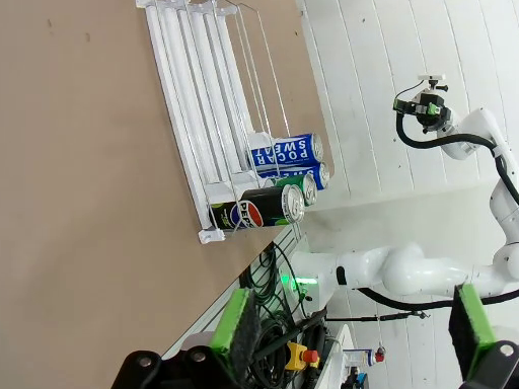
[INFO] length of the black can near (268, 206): 136 millimeters
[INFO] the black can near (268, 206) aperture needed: 50 millimeters
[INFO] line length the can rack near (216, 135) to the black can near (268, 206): 174 millimeters
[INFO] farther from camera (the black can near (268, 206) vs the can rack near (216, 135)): the can rack
